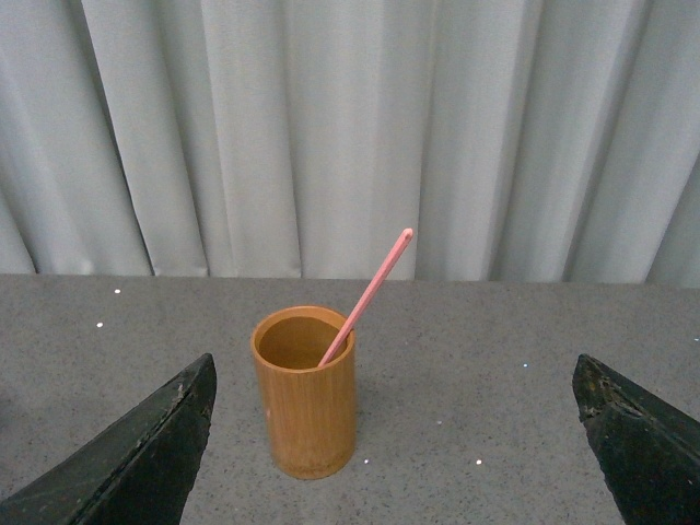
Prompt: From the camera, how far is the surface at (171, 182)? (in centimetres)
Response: 56.8 cm

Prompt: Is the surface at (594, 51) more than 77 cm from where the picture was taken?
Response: No

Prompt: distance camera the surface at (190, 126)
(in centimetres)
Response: 55.8 cm

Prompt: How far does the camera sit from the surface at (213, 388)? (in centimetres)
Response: 10.0 cm

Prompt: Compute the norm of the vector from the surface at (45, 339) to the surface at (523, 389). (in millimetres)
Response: 565 mm

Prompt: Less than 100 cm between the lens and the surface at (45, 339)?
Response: Yes

